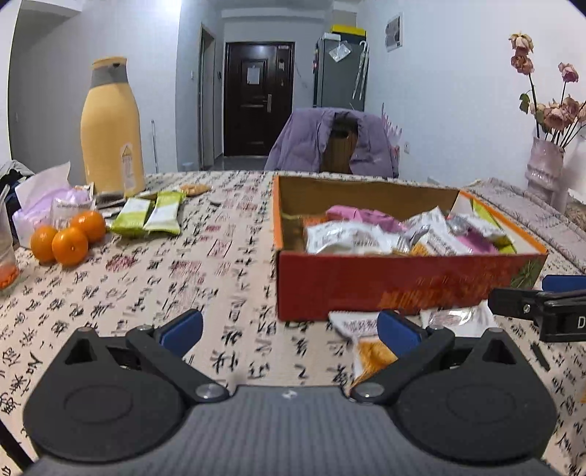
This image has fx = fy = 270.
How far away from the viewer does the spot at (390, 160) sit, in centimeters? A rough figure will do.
121 centimeters
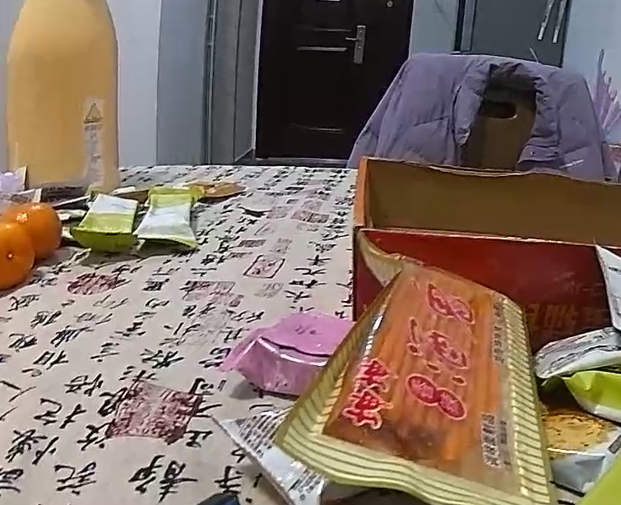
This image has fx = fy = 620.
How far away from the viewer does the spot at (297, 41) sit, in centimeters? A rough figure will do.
477 centimeters
